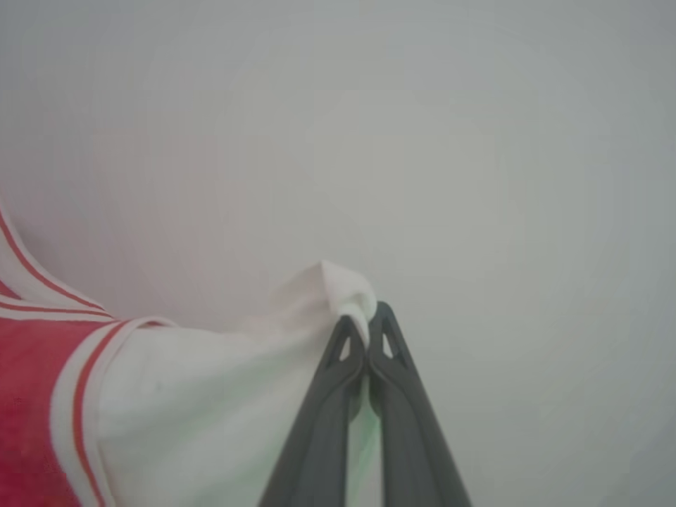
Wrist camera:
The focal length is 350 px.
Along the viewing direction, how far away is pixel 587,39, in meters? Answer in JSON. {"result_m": 0.300}
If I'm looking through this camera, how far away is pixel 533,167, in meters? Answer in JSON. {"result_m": 0.321}
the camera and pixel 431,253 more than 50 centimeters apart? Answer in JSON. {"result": false}
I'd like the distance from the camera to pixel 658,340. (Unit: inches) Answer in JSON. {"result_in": 13.3}
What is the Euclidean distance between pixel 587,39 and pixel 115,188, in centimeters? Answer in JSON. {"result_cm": 44.8}
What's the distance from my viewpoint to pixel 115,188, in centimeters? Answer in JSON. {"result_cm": 30.8}
